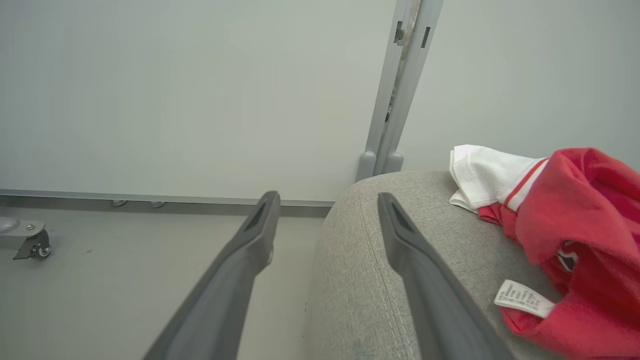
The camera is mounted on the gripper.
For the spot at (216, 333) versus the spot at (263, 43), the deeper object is the spot at (263, 43).
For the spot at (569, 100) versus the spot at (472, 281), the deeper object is the spot at (569, 100).
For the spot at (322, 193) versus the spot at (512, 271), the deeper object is the spot at (322, 193).
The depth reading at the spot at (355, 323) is 197 mm.
